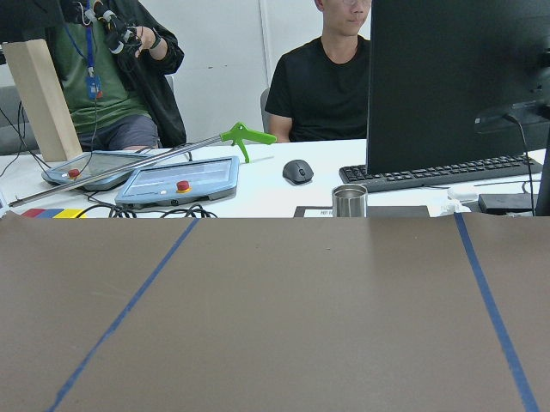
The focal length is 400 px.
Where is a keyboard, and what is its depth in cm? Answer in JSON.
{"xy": [503, 166], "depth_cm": 90.3}
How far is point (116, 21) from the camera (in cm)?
132.9
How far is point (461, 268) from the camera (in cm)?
46.6
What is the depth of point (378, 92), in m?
0.581
